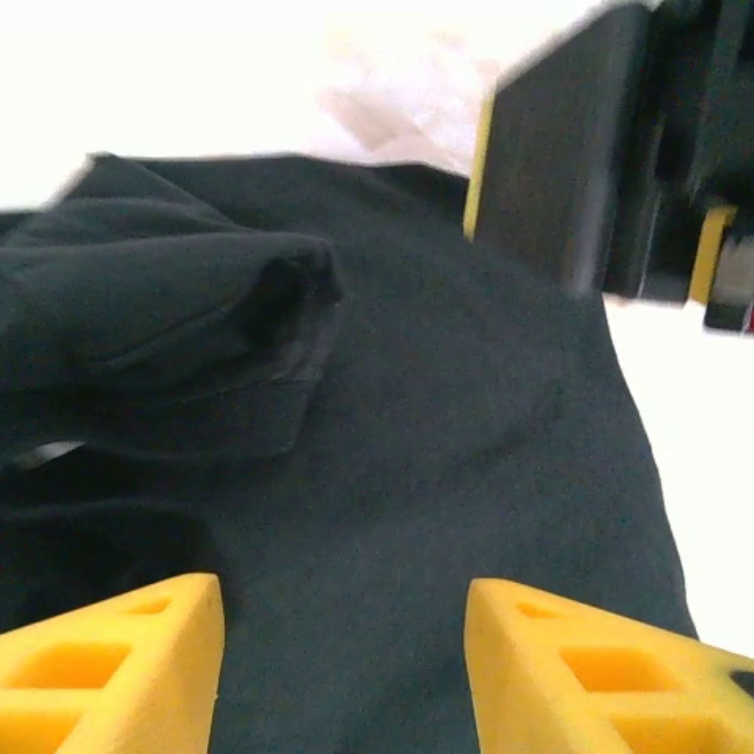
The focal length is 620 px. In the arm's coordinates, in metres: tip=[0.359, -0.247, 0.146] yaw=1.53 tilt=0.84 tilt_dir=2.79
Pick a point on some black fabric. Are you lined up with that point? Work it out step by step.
Black fabric: pixel (335, 409)
Where the gripper would land if it went straight down: (231, 599)
Gap right in the picture ≈ 0.033 m
Gap up in the picture ≈ 0.064 m
Picture right, in the arm's axes = (cos(yaw), sin(yaw)) = (cos(1.53), sin(1.53)) = (0.041, 0.999)
Picture up, in the arm's axes = (-sin(yaw), cos(yaw)) = (-0.999, 0.041)
Move = gap right × picture right + gap up × picture up = 0.033 × (0.041, 0.999) + 0.064 × (-0.999, 0.041) = (-0.063, 0.036) m
Target = tip + move = (0.359, -0.247) + (-0.063, 0.036) = (0.296, -0.211) m
Length of the move = √((-0.063)² + 0.036²) = 0.073 m
Lined up (within 0.02 m)? 0.073 ≥ 0.02, so no
